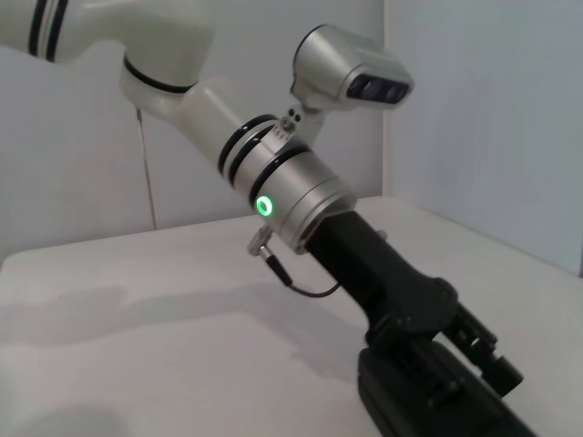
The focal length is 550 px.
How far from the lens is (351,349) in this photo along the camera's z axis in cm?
52.0
